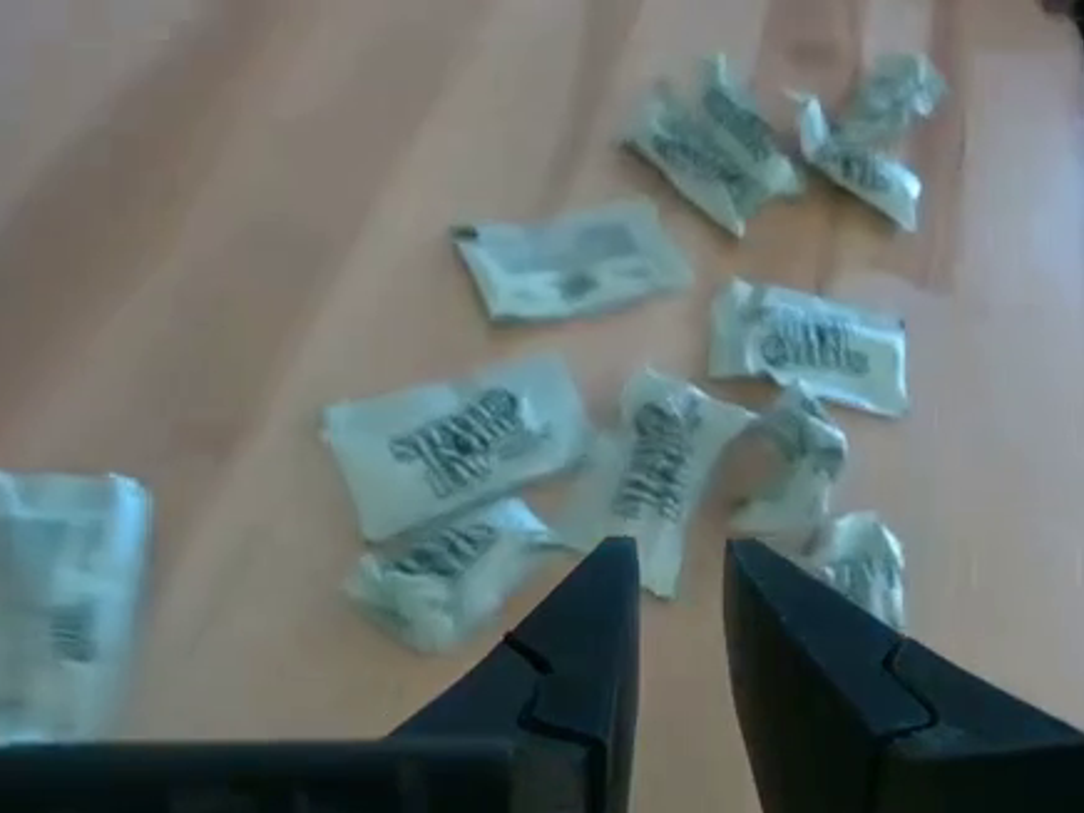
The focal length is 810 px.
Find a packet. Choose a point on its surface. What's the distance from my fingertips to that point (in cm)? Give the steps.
Where the fingertips would meet: at (700, 580), depth ≈ 10.9 cm
Packet: at (441, 446), depth ≈ 19.1 cm
Ahead = object depth - fingertip depth = 19.1 - 10.9 = 8.2 cm
Right of the fingertips ≈ -5.3 cm
Down from the fingertips ≈ -1.8 cm
Straight-line distance = sqrt(ahead^2 + right^2 + down^2) = sqrt(8.2^2 + (-5.3)^2 + (-1.8)^2) = 9.9 cm
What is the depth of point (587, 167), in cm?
24.9
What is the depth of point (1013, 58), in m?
0.342
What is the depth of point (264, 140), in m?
0.224
